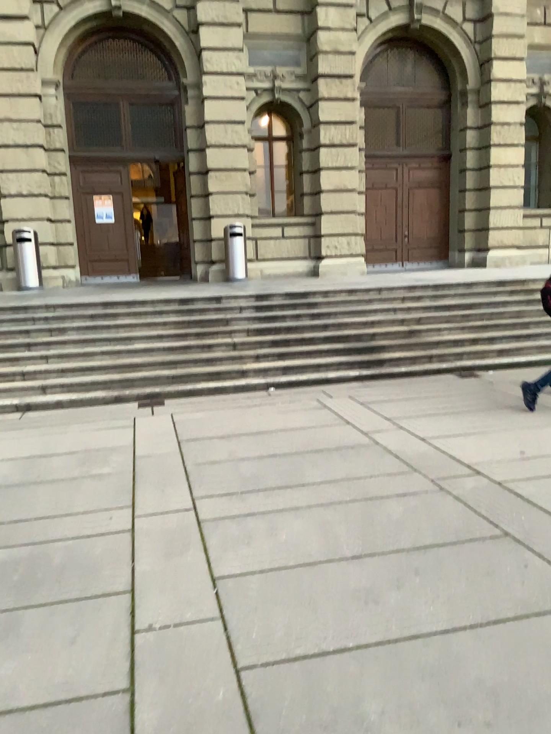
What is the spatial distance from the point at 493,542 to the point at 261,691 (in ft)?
5.45

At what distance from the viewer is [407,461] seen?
15.2 feet

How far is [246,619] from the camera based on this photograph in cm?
268

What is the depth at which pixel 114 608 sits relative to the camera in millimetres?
2812

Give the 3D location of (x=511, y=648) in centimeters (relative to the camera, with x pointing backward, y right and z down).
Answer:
(-243, 94, 115)

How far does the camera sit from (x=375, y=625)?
2605mm

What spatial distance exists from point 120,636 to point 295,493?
68.3 inches

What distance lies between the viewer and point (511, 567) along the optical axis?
3039 mm

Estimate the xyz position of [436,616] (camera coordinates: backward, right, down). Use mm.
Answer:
(-2650, 704, 1121)

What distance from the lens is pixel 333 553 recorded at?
3.26m

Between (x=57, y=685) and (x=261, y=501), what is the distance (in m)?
1.85

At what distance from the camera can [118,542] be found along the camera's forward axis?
137 inches

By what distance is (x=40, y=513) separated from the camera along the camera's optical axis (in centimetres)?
397

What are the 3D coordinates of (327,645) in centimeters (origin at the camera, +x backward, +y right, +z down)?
(-248, 22, 117)

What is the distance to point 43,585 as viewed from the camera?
3057 millimetres
